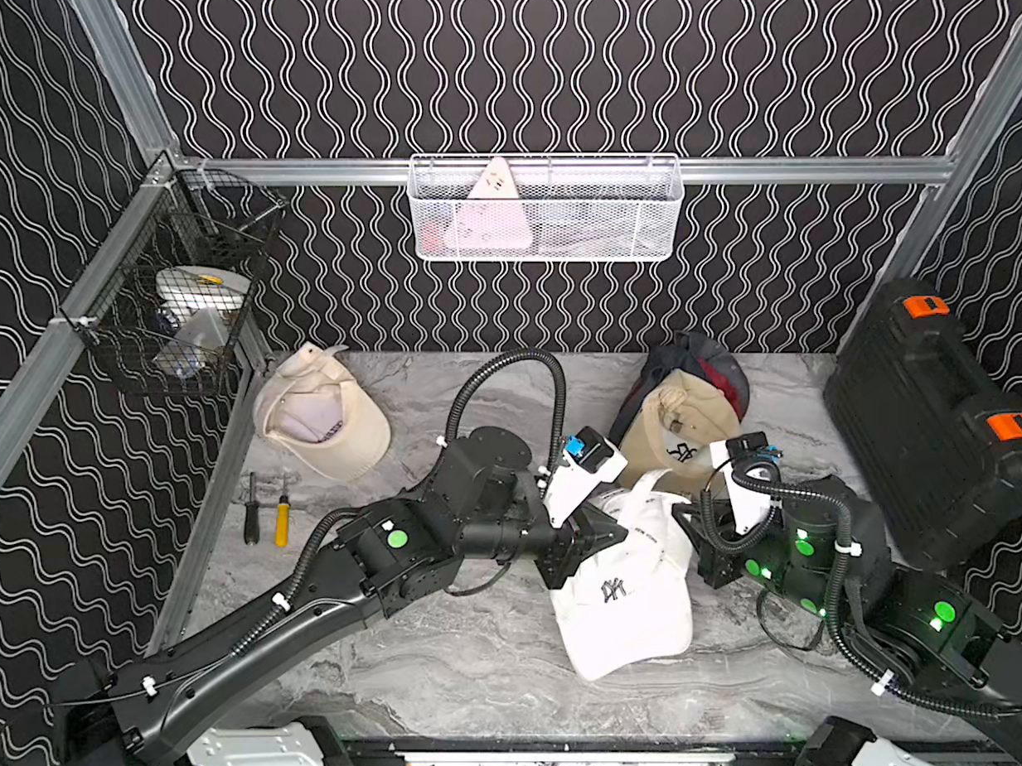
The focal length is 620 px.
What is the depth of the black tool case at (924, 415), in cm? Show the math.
Physical size: about 24.5 cm
Opposite edges: (858, 458), (989, 372)
Size in pixels = sqrt((989 - 858)^2 + (458 - 372)^2) = 157 px
Depth = focal length * physical size / size in pixels = 620 * 24.5 / 157 = 96.8 cm
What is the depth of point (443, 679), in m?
0.850
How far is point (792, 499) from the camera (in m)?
0.505
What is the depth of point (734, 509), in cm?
58.7
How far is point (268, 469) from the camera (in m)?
1.058
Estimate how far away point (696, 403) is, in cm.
101.3
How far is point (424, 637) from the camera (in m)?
0.884
